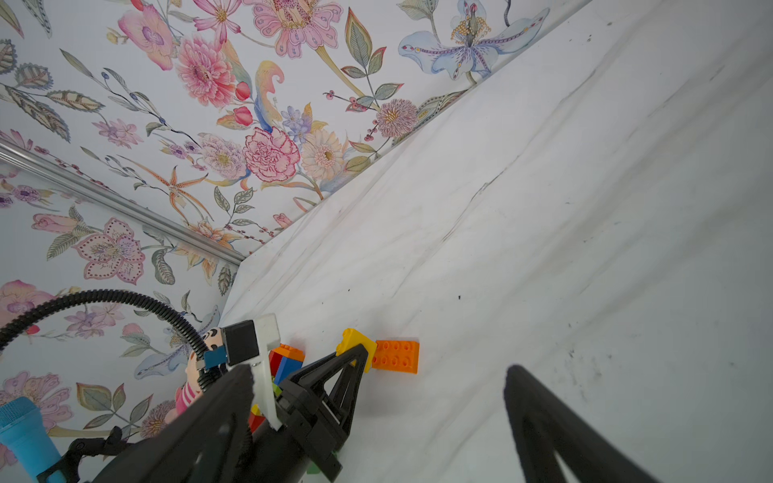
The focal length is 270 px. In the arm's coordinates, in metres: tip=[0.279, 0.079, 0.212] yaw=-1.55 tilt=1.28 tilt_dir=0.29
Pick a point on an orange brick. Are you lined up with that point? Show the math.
Orange brick: pixel (395, 356)
Going straight down, the gripper lands at: (550, 441)
Gap right in the image ≈ -0.137 m
Gap up in the image ≈ 0.083 m
Image right, in the arm's axes = (cos(yaw), sin(yaw)) = (cos(-1.55), sin(-1.55)) = (0.021, -1.000)
Image up, in the arm's axes = (-sin(yaw), cos(yaw)) = (1.000, 0.021)
Move = gap right · image right + gap up · image up = -0.137 · (0.021, -1.000) + 0.083 · (1.000, 0.021) = (0.080, 0.139) m
Goal = tip + move = (0.279, 0.079) + (0.080, 0.139) = (0.359, 0.218) m
Distance to move = √(0.080² + 0.139²) = 0.160 m
Lined up (within 0.02 m)? 0.160 ≥ 0.02, so no
